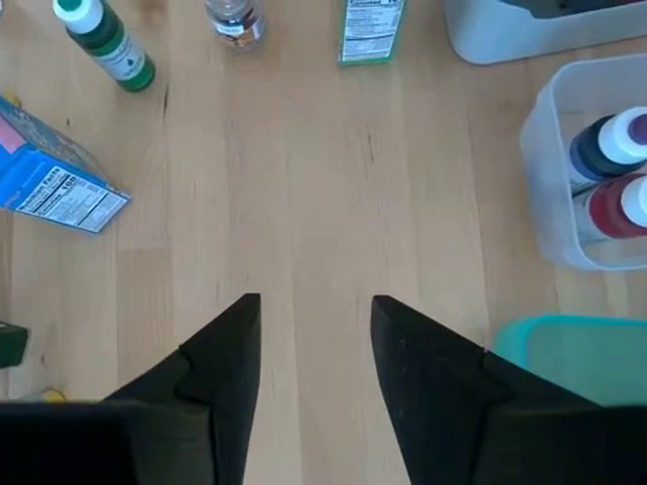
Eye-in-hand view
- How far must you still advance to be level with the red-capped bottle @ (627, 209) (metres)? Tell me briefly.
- Roughly 0.124 meters.
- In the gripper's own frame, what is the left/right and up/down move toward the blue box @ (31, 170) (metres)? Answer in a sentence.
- Translate 0.152 meters to the left and 0.005 meters up.
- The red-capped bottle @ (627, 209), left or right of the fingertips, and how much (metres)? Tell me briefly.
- 0.172 meters to the right, more or less.
